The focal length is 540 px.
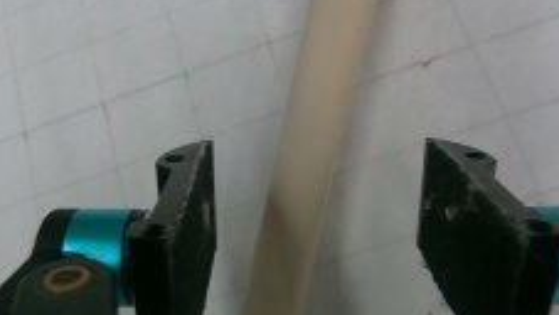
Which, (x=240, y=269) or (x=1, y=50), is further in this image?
(x=1, y=50)

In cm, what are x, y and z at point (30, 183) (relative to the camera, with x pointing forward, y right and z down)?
(14.2, -6.7, 0.7)

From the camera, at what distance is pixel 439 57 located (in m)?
0.132

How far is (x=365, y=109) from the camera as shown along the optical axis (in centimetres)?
13.2

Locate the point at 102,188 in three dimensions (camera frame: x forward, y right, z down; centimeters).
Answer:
(13.8, -4.6, 0.8)

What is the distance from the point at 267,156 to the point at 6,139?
75 millimetres

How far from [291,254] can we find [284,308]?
0.013 meters

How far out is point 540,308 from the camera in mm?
68

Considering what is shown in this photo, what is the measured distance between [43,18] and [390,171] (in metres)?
0.109

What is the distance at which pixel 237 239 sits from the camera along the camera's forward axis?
12.8 centimetres

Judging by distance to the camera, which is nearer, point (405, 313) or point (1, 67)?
point (405, 313)

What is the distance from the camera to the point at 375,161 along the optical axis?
0.420ft

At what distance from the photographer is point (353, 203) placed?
126 mm

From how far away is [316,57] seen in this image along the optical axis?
10.4 cm

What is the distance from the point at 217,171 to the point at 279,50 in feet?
0.116

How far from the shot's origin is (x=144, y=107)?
0.142m

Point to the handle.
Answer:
[321,116]
